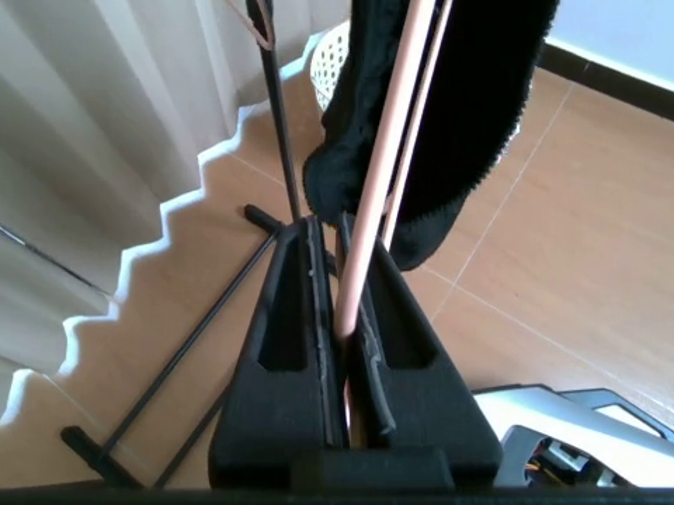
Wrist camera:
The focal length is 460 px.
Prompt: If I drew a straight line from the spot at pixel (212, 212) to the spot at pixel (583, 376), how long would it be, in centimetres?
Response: 108.9 cm

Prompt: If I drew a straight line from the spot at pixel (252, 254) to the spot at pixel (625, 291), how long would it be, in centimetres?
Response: 99.6 cm

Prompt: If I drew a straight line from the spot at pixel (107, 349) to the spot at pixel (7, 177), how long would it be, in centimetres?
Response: 56.8 cm

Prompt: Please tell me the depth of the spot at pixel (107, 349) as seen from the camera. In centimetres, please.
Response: 121.6 cm

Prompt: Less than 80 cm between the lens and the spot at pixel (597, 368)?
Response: no

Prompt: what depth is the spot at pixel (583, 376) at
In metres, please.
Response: 1.179 m

